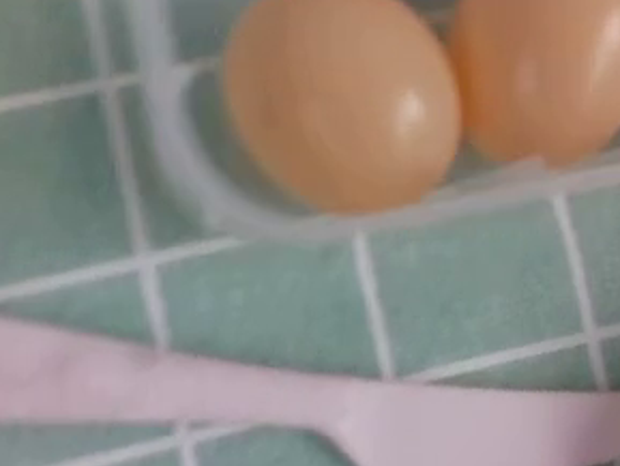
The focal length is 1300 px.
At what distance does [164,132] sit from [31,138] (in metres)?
0.029

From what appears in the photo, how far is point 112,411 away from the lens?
277 millimetres

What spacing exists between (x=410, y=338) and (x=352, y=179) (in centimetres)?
5.6

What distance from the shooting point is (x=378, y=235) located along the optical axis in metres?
0.299

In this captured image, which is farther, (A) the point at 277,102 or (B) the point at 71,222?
(B) the point at 71,222

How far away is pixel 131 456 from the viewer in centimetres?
28.4

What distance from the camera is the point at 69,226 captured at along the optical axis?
0.287 meters

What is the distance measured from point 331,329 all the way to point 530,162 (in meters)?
0.058

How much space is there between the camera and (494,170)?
0.957 ft

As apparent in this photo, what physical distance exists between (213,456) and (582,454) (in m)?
0.083

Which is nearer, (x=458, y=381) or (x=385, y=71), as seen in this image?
(x=385, y=71)

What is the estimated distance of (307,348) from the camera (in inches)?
11.52

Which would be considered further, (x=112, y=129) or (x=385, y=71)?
(x=112, y=129)

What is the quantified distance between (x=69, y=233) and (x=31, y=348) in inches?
1.10

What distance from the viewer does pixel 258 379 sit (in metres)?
0.286

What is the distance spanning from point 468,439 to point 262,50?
100 millimetres

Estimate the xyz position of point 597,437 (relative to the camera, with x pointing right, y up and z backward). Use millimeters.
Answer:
(65, -46, -297)

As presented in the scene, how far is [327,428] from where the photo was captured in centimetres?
28.8

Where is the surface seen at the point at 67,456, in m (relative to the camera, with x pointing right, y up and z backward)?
(-0.053, -0.049, -0.282)

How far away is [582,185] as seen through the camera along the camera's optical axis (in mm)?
304

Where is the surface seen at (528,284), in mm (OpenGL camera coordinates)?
(50, -12, -303)
